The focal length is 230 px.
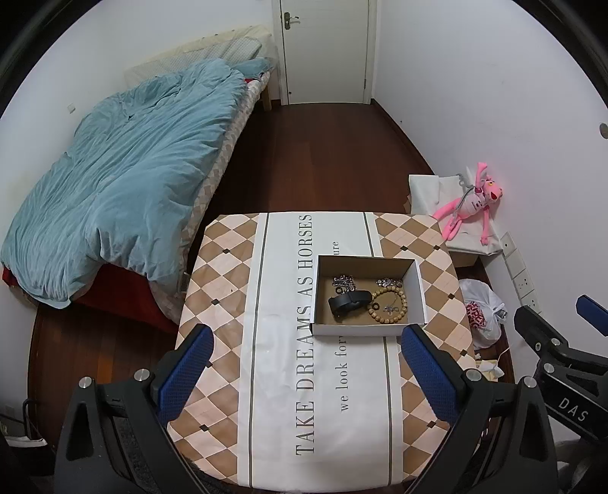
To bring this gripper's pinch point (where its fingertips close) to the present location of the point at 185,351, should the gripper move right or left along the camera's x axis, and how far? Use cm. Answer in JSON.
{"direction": "left", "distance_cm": 5.0}

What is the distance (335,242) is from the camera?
49.1cm

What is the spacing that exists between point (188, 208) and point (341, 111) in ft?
6.607

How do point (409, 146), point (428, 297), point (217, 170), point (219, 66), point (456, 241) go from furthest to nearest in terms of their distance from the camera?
point (409, 146) → point (219, 66) → point (456, 241) → point (217, 170) → point (428, 297)

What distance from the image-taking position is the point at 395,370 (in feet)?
1.121

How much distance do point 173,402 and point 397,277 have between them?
0.428 metres

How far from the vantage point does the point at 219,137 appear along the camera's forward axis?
68.4cm

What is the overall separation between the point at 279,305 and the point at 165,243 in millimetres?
272

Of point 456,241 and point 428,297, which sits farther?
point 456,241

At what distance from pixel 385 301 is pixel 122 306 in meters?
0.738

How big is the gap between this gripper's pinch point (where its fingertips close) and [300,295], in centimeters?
29.9

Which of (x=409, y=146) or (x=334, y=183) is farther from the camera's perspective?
(x=409, y=146)

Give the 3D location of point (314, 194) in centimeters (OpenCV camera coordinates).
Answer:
(4.6, -34.7, 124.0)

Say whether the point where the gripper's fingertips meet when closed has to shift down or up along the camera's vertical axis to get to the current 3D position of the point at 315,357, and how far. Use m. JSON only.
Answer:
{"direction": "down", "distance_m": 0.129}

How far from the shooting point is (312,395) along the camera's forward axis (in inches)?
12.87

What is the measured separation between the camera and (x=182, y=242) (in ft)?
1.747

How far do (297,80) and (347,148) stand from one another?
1.086 meters

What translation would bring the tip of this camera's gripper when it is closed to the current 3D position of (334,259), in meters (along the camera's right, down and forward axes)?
(0.049, -0.033, 0.267)

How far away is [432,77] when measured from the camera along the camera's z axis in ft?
2.943

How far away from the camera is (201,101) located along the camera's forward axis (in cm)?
77.5

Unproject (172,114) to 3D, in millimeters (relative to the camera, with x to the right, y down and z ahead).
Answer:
(-584, -629, 755)

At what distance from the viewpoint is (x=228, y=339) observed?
38.1 centimetres

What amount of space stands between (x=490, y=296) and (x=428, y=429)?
0.654m

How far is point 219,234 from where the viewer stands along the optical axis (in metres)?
0.515

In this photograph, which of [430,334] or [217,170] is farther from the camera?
[217,170]

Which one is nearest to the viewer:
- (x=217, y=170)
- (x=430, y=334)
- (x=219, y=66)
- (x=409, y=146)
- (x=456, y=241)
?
(x=430, y=334)

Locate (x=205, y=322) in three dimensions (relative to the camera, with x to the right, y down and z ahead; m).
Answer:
(-0.189, 0.121, 0.398)
